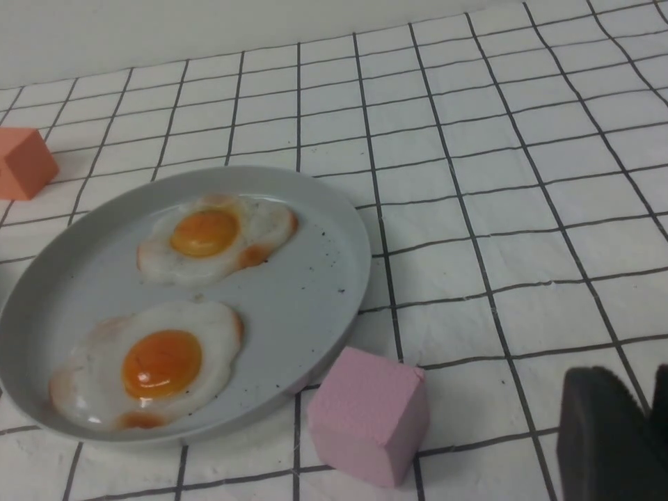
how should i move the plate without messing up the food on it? grip it by the rim and keep it level so the eggs don't slide off.
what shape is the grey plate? round, with a raised rim
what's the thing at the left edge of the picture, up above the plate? an orange block
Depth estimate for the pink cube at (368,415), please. 8.9 inches
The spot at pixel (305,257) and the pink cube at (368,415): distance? 5.3 inches
